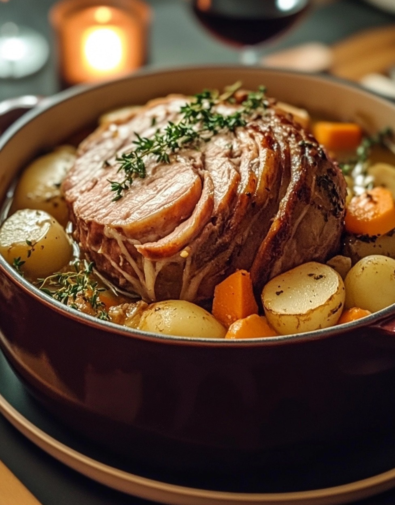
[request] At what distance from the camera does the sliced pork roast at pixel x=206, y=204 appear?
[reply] 0.64 metres
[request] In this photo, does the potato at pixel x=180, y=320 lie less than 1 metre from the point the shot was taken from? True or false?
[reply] True
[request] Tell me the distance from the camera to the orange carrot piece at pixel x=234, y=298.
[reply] 0.64 metres
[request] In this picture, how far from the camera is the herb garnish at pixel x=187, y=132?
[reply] 0.70 metres
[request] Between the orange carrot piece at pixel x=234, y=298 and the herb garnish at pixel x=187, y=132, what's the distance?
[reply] 0.12 metres
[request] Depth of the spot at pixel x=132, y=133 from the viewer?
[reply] 0.74 metres
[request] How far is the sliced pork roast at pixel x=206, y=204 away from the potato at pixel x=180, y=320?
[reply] 0.07 metres
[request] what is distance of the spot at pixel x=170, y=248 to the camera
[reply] 0.64 metres
